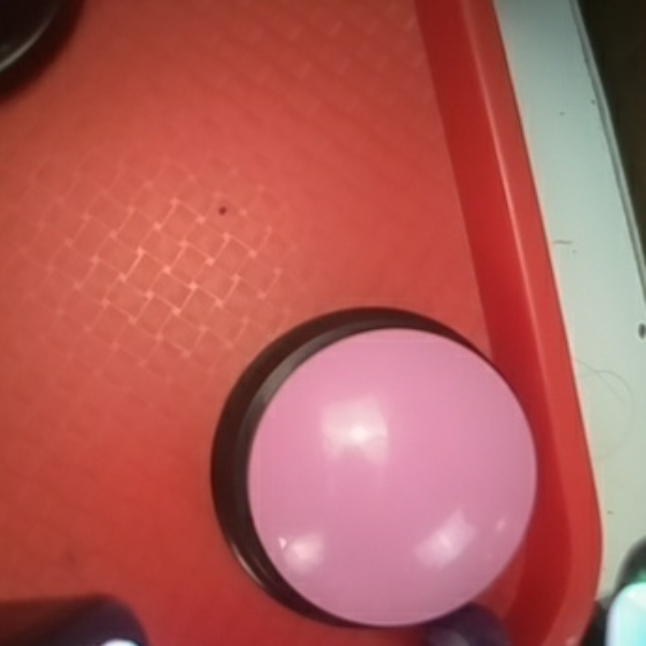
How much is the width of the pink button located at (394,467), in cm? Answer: around 7 centimetres
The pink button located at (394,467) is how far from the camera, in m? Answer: around 0.14 metres
